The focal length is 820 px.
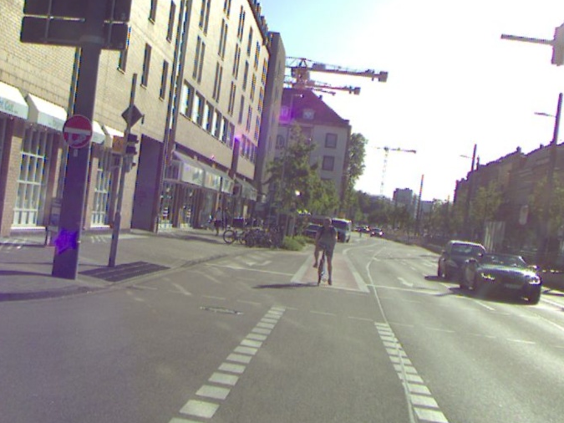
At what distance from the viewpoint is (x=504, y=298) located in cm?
2889

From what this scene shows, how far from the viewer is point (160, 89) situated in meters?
38.2

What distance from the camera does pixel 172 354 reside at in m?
8.90

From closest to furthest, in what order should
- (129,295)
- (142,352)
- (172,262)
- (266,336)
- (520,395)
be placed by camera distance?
(142,352) < (520,395) < (266,336) < (129,295) < (172,262)

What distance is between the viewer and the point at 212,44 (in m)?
51.0

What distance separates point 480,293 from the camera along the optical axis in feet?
91.6

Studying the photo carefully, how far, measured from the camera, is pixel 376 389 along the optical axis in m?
8.81

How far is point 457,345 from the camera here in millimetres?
13908

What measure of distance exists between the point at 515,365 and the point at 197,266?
14196 millimetres

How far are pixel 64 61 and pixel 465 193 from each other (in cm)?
6405

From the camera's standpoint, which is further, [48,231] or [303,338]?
[48,231]

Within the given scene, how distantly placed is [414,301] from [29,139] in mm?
11476

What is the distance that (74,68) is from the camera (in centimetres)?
2561

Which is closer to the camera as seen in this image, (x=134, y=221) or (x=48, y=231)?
(x=48, y=231)

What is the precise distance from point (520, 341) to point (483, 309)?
6.62 metres

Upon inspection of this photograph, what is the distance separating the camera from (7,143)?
21273 mm

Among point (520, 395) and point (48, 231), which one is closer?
point (520, 395)

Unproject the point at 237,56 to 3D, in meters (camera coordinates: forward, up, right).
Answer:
(62.68, 11.27, -3.49)

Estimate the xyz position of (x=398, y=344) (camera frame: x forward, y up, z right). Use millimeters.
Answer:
(12889, -1914, 1661)

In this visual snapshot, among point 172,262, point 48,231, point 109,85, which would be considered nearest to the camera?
point 48,231

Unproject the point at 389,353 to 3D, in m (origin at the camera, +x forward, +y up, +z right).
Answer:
(11.82, -1.87, 1.42)

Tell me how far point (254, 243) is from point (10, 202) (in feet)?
87.3

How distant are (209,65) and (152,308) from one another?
39.3m
